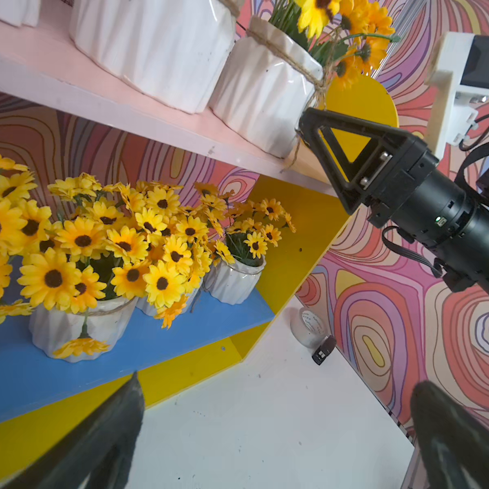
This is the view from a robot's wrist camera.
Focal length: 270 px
(1) How far does the hand have to reach forward to get level with the white ribbed sunflower pot at (x=161, y=43)?
[A] 0.242 m [B] 0.127 m
Solution: [B] 0.127 m
(2) Estimate the left/right move needed to align the gripper with the blue board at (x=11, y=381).
[A] left by 0.236 m [B] right by 0.236 m
Solution: [A] left by 0.236 m
(3) What translation, sideways and vertical only, points the jaws at the white ribbed sunflower pot at (x=161, y=43)?
[A] left by 0.066 m, then up by 0.112 m [B] right by 0.066 m, then up by 0.112 m [C] left by 0.066 m, then down by 0.112 m [D] right by 0.066 m, then down by 0.112 m
Solution: [A] left by 0.066 m, then up by 0.112 m
(4) Is the blue board beyond where the jaws end up after a 0.05 m advance along their pointing direction?
[A] Yes [B] No
Solution: [A] Yes
